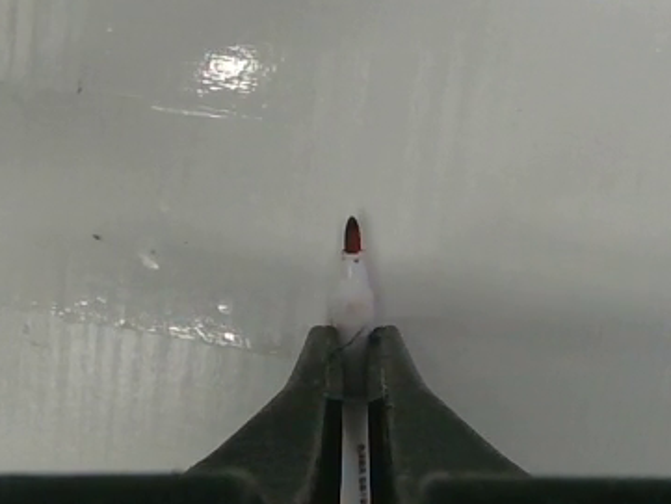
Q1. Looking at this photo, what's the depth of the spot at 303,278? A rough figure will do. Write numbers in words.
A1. Fifteen centimetres.

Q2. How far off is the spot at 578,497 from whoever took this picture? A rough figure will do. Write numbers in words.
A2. Three centimetres.

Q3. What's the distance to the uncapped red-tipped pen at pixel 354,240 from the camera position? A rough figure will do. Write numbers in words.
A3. Fifteen centimetres.

